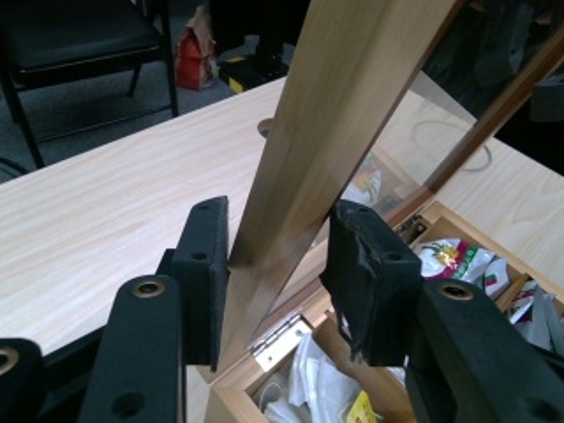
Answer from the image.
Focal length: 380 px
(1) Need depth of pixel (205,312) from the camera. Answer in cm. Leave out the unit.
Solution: 7.5
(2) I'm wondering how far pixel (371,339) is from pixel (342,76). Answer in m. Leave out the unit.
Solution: 0.052
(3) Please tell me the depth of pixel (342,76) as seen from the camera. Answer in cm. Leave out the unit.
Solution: 6.7
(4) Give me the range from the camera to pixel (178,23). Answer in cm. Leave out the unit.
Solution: 190.9
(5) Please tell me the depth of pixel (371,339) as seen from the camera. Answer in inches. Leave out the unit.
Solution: 3.2
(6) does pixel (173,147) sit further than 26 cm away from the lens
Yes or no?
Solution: yes
